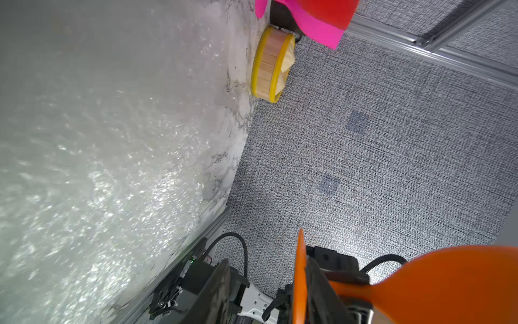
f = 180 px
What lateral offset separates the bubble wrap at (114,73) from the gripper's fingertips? Left by 4 inches
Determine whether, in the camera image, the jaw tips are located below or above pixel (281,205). Below
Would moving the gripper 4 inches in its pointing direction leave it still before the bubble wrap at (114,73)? No
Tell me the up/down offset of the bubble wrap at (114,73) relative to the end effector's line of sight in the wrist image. Up by 3 inches
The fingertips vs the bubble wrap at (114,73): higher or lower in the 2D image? Lower
